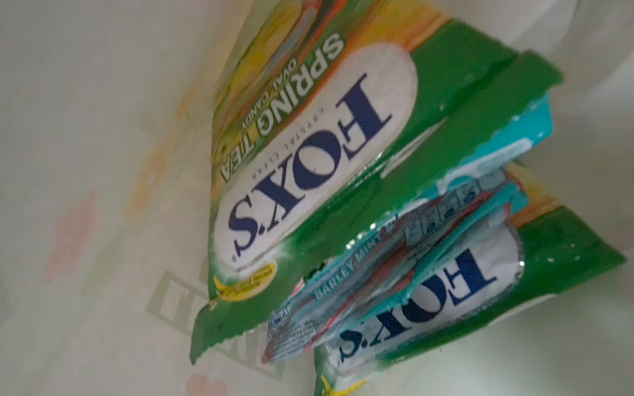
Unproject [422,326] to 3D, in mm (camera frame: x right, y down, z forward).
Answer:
(41, 48, 132)

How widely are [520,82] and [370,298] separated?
8.7 cm

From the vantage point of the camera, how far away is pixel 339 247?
0.107 meters

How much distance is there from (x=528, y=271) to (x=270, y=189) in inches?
3.73

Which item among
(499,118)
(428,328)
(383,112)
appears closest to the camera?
(499,118)

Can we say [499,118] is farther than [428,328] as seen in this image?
No

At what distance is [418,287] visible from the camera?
5.11 inches

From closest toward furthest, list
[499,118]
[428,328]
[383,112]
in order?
[499,118] < [383,112] < [428,328]

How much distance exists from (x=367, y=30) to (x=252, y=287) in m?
0.094

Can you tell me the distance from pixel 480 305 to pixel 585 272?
0.109ft

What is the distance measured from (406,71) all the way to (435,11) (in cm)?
1.9

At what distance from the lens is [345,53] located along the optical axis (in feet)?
0.422

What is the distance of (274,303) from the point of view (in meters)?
0.116

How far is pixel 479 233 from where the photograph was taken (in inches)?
4.71

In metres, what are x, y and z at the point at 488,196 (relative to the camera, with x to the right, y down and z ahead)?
(0.059, 0.000, 0.120)

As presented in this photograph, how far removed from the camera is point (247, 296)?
0.125 m

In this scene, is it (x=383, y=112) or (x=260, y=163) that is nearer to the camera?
(x=383, y=112)

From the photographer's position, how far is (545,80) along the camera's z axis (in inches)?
3.24

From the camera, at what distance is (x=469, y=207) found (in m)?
0.122

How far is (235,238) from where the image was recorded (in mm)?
138

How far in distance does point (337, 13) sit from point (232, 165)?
0.071 m

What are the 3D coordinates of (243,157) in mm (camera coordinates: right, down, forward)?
(-32, -15, 151)
